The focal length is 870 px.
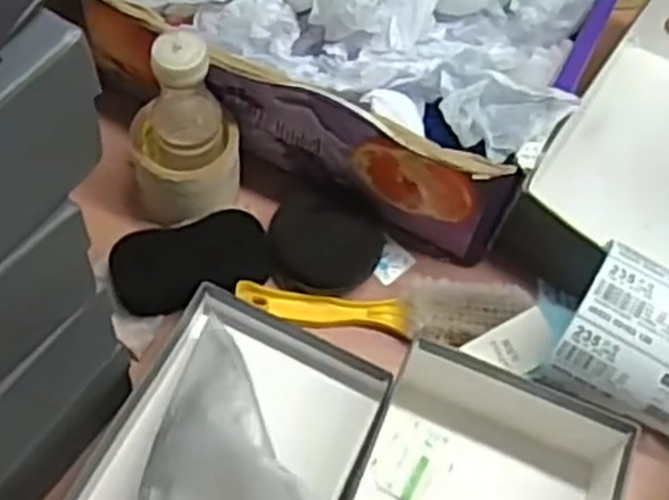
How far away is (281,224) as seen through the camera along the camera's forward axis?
2.374 ft

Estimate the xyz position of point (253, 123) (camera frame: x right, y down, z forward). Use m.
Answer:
(-0.067, -0.105, 0.717)

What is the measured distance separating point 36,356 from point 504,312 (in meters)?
0.36

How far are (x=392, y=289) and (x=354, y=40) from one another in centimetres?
20.4

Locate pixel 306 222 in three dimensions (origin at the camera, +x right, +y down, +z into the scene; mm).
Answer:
(-23, -23, 724)

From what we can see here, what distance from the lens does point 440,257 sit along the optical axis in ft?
2.48

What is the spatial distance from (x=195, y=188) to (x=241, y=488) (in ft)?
0.87

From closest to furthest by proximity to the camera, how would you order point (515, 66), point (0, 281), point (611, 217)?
1. point (0, 281)
2. point (515, 66)
3. point (611, 217)

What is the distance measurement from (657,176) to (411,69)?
0.27 m

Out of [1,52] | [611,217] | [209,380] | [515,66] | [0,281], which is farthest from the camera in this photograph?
[611,217]

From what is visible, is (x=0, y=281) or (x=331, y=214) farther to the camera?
(x=331, y=214)

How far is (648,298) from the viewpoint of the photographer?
2.066 feet

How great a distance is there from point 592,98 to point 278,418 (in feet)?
1.39

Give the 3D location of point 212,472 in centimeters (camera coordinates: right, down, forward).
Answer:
(-7.5, 13.6, 54.1)

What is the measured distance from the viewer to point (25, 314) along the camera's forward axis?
1.459ft

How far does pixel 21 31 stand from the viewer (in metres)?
0.35

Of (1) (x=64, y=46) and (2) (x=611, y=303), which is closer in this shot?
(1) (x=64, y=46)

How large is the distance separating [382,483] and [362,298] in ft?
0.49

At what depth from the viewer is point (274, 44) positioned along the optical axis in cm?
69.0

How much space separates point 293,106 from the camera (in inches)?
26.31

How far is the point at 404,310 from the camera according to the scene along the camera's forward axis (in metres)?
0.70

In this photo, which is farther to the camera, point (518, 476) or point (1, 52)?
point (518, 476)

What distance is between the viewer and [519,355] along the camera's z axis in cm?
67.9
